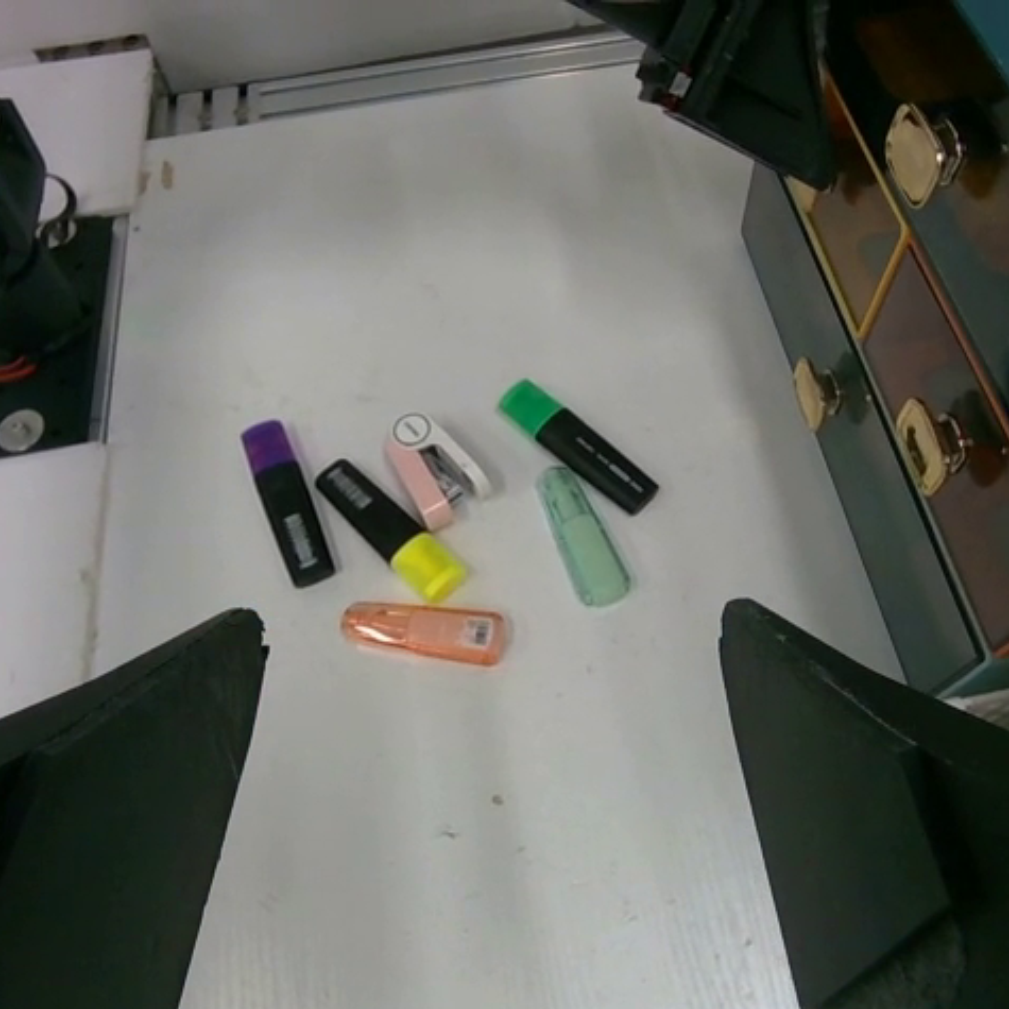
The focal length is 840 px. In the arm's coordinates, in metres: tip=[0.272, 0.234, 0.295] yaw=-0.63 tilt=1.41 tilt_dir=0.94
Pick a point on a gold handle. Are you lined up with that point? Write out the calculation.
Gold handle: pixel (933, 445)
Where the gripper would land if lowered straight down: (522, 858)
Offset right in the picture ≈ 0.165 m
Offset up in the picture ≈ 0.129 m
Picture right, in the arm's axes = (cos(yaw), sin(yaw)) = (cos(-0.63), sin(-0.63)) = (0.808, -0.589)
Picture up, in the arm's axes = (-sin(yaw), cos(yaw)) = (0.589, 0.808)
Move = offset right × picture right + offset up × picture up = 0.165 × (0.808, -0.589) + 0.129 × (0.589, 0.808) = (0.209, 0.007) m
New position = tip + move = (0.272, 0.234) + (0.209, 0.007) = (0.481, 0.241) m
Distance to move = √(0.209² + 0.007²) = 0.209 m
Lined up (within 0.02 m)? 0.209 ≥ 0.02, so no
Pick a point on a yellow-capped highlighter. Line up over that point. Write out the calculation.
Yellow-capped highlighter: pixel (385, 525)
Where the gripper would land if lowered straight down: (522, 858)
Offset right in the picture ≈ -0.072 m
Offset up in the picture ≈ 0.167 m
Picture right, in the arm's axes = (cos(yaw), sin(yaw)) = (cos(-0.63), sin(-0.63)) = (0.808, -0.589)
Picture up, in the arm's axes = (-sin(yaw), cos(yaw)) = (0.589, 0.808)
Move = offset right × picture right + offset up × picture up = -0.072 × (0.808, -0.589) + 0.167 × (0.589, 0.808) = (0.040, 0.177) m
New position = tip + move = (0.272, 0.234) + (0.040, 0.177) = (0.312, 0.411) m
Distance to move = √(0.040² + 0.177²) = 0.181 m
Lined up before the move (within 0.02 m)? 0.181 ≥ 0.02, so no
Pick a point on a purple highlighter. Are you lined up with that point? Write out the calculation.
Purple highlighter: pixel (277, 476)
Where the gripper would land if lowered straight down: (522, 858)
Offset right in the picture ≈ -0.136 m
Offset up in the picture ≈ 0.199 m
Picture right, in the arm's axes = (cos(yaw), sin(yaw)) = (cos(-0.63), sin(-0.63)) = (0.808, -0.589)
Picture up, in the arm's axes = (-sin(yaw), cos(yaw)) = (0.589, 0.808)
Move = offset right × picture right + offset up × picture up = -0.136 × (0.808, -0.589) + 0.199 × (0.589, 0.808) = (0.007, 0.241) m
New position = tip + move = (0.272, 0.234) + (0.007, 0.241) = (0.279, 0.475) m
Distance to move = √(0.007² + 0.241²) = 0.241 m
Lined up (within 0.02 m)? 0.241 ≥ 0.02, so no
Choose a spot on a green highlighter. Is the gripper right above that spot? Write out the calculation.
Green highlighter: pixel (597, 574)
Where the gripper would land if lowered straight down: (522, 858)
Offset right in the picture ≈ 0.040 m
Offset up in the picture ≈ 0.134 m
Picture right, in the arm's axes = (cos(yaw), sin(yaw)) = (cos(-0.63), sin(-0.63)) = (0.808, -0.589)
Picture up, in the arm's axes = (-sin(yaw), cos(yaw)) = (0.589, 0.808)
Move = offset right × picture right + offset up × picture up = 0.040 × (0.808, -0.589) + 0.134 × (0.589, 0.808) = (0.111, 0.085) m
New position = tip + move = (0.272, 0.234) + (0.111, 0.085) = (0.383, 0.319) m
Distance to move = √(0.111² + 0.085²) = 0.140 m
Lined up (within 0.02 m)? 0.140 ≥ 0.02, so no
